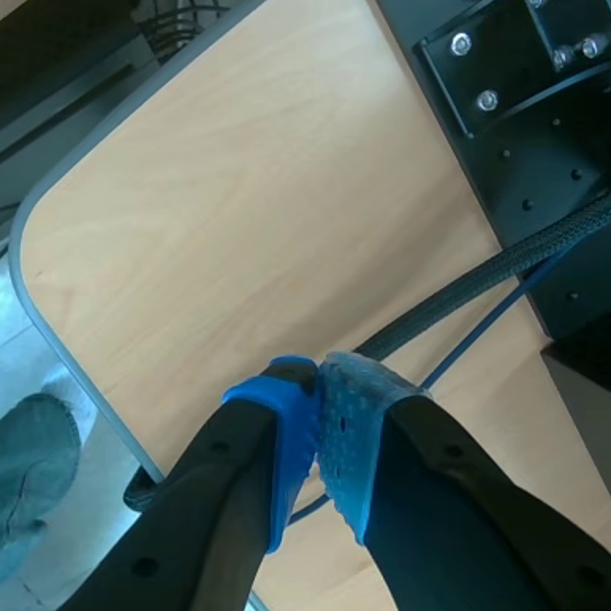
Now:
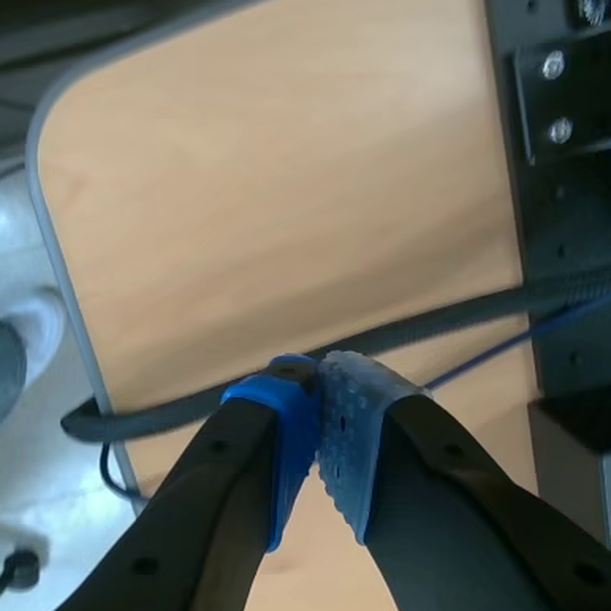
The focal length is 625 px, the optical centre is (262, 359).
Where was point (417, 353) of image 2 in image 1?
[420, 342]
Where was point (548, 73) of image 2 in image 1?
[458, 50]
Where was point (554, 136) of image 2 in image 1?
[483, 106]
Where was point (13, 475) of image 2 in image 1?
[99, 526]
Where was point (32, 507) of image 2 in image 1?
hidden
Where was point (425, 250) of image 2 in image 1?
[398, 246]
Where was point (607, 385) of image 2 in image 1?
[610, 311]
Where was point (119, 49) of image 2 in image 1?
[63, 165]
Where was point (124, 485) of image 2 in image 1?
hidden
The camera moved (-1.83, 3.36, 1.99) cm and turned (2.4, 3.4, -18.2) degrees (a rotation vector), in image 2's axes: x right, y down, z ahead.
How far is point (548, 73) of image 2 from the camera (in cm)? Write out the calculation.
Match in image 1: (458, 50)
Lens distortion: small
Without the rotation = (458, 50) rotated by (-2.4, -3.4, 18.2) degrees = (494, 155)
Parallax in y = 155 - 73 = 82 px
Pixels from centre = 155 - 359 = -204 px
Depth = (focal length * move down - pixels from centre * move ahead) / parallax = (625 * 3.36 - (-204) * 1.99) / 82 = (2100 - (-405.96)) / 82 = 2505.96 / 82 = 30.6 cm
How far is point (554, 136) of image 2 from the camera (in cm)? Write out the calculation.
Match in image 1: (483, 106)
Lens distortion: small
Without the rotation = (483, 106) rotated by (-2.4, -3.4, 18.2) degrees = (501, 213)
Parallax in y = 213 - 136 = 77 px
Pixels from centre = 213 - 359 = -146 px
Depth = (focal length * move down - pixels from centre * move ahead) / parallax = (625 * 3.36 - (-146) * 1.99) / 77 = (2100 - (-290.54)) / 77 = 2390.54 / 77 = 31.0 cm
